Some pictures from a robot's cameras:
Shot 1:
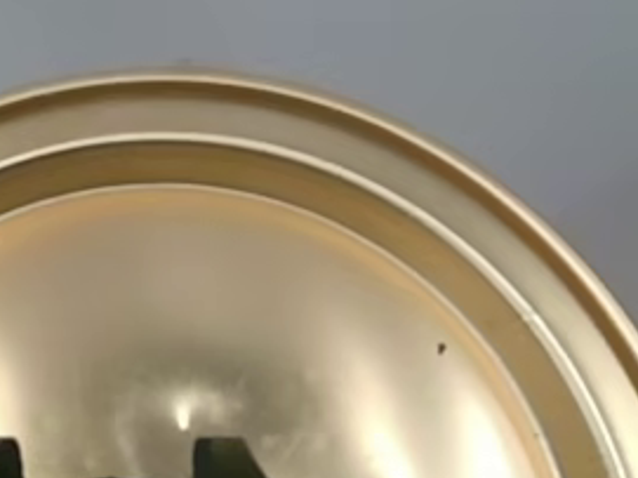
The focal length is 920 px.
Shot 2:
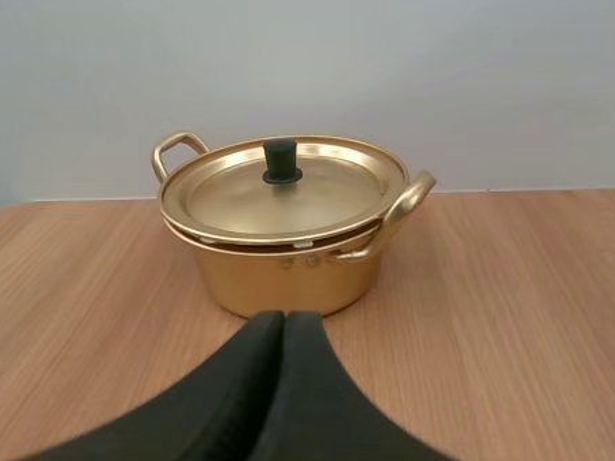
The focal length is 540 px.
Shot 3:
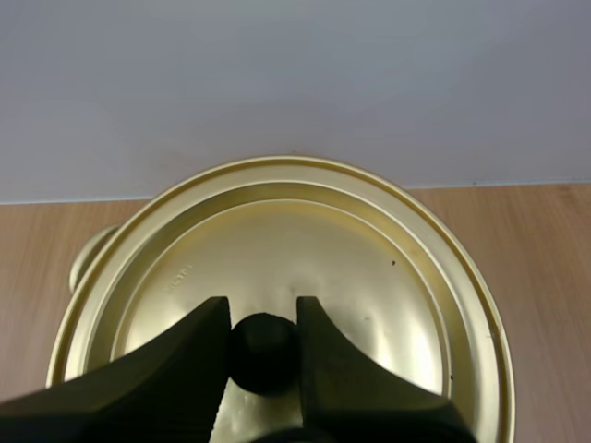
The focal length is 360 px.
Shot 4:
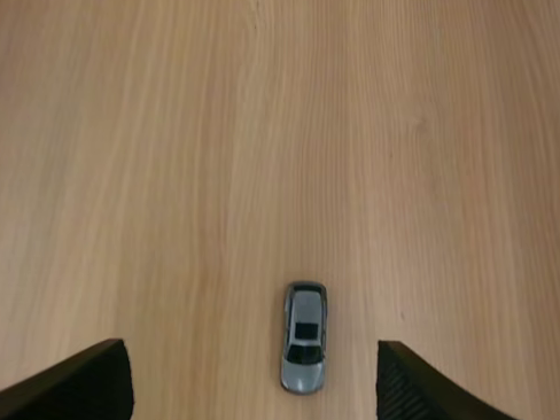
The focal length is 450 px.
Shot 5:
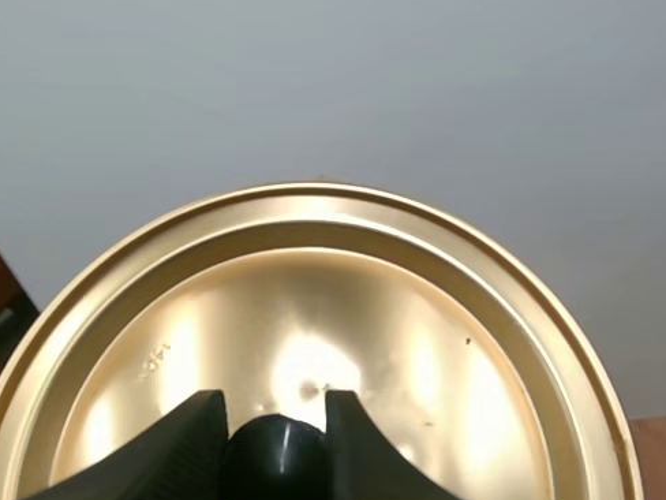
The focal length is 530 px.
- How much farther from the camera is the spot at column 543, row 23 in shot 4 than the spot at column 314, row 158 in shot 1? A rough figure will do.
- 236mm.
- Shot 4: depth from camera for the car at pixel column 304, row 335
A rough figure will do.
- Approximately 258mm.
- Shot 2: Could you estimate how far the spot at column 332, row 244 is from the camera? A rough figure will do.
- Approximately 303mm.
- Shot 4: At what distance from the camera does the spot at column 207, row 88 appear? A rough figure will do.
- Approximately 329mm.
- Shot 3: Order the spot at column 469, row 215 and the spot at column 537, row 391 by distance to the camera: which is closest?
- The spot at column 537, row 391.
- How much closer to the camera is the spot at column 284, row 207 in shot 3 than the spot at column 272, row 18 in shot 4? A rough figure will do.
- 194mm.
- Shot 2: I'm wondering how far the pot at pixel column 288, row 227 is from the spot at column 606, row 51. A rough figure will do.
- Approximately 314mm.
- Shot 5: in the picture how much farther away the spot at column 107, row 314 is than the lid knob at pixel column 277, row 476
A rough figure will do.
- Approximately 45mm.
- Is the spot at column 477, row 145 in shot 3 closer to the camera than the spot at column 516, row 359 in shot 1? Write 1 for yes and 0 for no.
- 0
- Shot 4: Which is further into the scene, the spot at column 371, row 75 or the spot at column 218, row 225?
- The spot at column 371, row 75.
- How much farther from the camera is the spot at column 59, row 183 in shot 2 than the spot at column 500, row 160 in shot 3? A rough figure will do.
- 264mm.
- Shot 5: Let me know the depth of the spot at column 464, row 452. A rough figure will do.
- Approximately 142mm.
